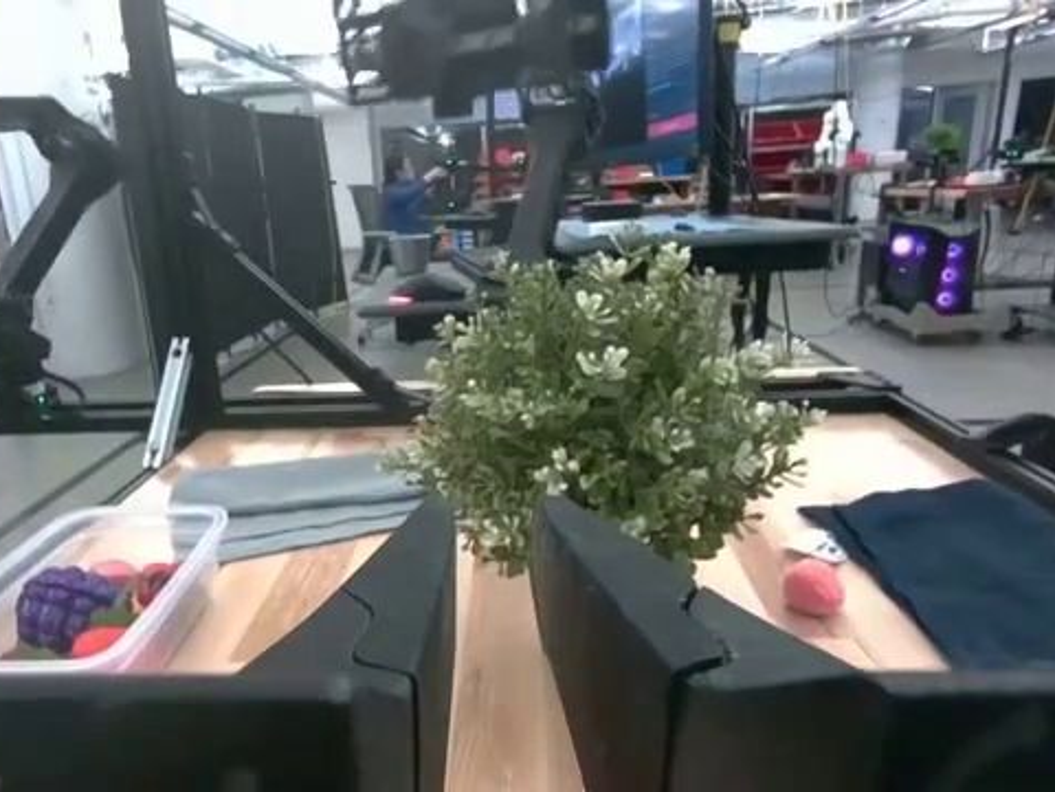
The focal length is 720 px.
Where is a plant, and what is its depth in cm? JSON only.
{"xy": [596, 408], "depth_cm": 29.6}
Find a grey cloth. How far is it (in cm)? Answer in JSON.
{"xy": [308, 502], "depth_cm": 59.0}
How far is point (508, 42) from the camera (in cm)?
48.6
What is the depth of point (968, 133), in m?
4.24
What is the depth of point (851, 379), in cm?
77.3
